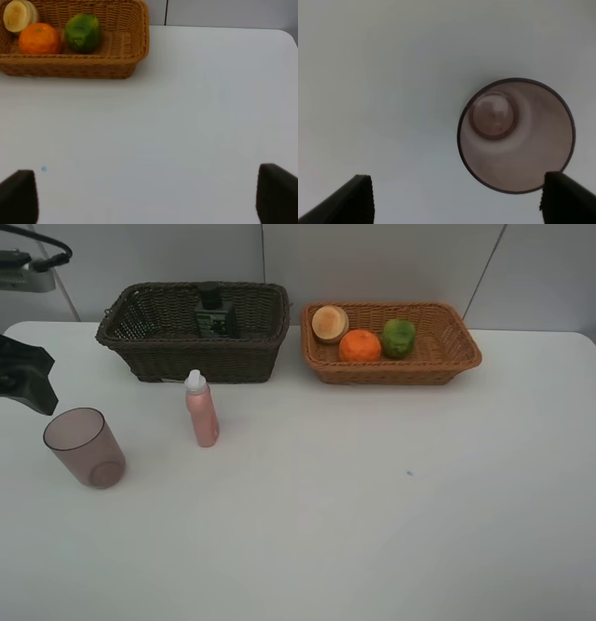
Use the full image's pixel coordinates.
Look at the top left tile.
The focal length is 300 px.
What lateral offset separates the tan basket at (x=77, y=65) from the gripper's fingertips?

Close to 9.9 centimetres left.

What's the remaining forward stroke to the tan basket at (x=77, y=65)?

Looks like 38.3 centimetres.

